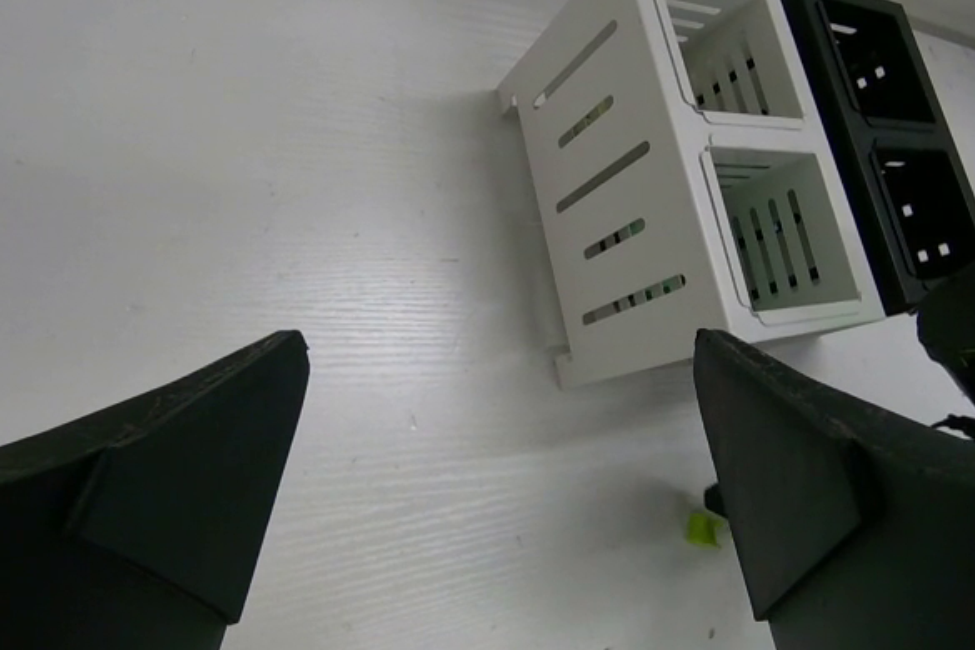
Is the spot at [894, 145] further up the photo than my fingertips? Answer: Yes.
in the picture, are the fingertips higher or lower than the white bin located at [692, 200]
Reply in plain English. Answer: The fingertips are lower in the picture.
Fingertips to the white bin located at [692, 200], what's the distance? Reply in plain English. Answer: From the fingertips, the distance to the white bin located at [692, 200] comes to 0.151m.
